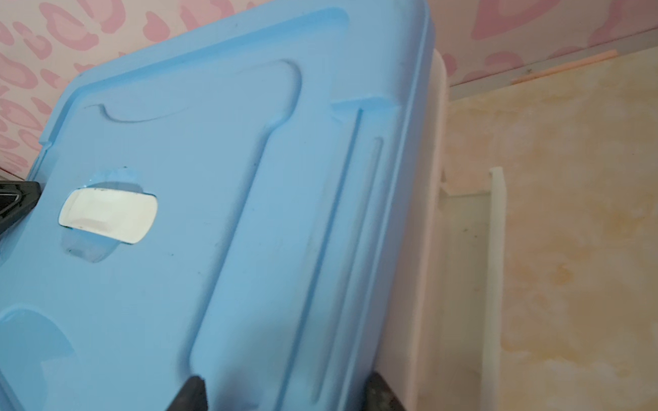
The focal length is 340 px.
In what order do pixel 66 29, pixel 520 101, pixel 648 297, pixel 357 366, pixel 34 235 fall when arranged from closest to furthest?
1. pixel 357 366
2. pixel 34 235
3. pixel 648 297
4. pixel 520 101
5. pixel 66 29

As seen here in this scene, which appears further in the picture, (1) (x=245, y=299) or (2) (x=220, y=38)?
(2) (x=220, y=38)

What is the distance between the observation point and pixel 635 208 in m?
0.26

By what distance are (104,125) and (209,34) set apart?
0.350 ft

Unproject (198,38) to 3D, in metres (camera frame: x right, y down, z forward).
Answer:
(-0.074, -0.089, 0.182)

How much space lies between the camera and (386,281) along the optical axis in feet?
0.31

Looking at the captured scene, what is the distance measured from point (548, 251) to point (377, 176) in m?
0.23

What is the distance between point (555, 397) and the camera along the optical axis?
0.24 m

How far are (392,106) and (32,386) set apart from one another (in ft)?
0.69

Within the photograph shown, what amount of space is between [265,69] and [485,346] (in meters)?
0.13

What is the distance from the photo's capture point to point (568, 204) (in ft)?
0.92

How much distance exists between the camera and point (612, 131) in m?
0.29

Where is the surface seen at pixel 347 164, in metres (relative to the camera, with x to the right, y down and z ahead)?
(0.005, -0.012, 0.108)

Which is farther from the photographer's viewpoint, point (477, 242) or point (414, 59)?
point (477, 242)

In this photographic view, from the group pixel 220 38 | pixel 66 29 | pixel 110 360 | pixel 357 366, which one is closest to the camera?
pixel 357 366

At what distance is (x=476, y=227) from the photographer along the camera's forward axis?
15.4 centimetres

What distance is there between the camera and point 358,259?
0.09 meters

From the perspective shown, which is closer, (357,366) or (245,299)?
(357,366)

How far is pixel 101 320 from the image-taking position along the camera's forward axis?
142 millimetres

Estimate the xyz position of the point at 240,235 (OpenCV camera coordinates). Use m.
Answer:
(-0.032, 0.010, 0.118)

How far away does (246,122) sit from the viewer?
0.14 meters

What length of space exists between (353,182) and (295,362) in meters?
0.05

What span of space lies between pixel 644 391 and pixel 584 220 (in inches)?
4.02
